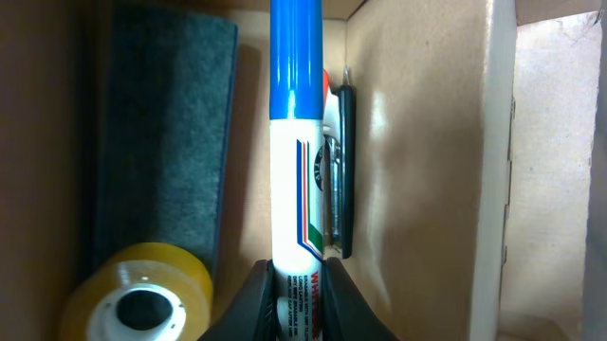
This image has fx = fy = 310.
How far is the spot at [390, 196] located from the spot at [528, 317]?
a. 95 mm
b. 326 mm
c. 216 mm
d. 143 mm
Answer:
d. 143 mm
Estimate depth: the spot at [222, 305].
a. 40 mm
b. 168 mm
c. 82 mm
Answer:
b. 168 mm
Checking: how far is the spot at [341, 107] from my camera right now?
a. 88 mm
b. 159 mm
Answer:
b. 159 mm
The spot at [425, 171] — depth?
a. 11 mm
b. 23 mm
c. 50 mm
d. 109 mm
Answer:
d. 109 mm
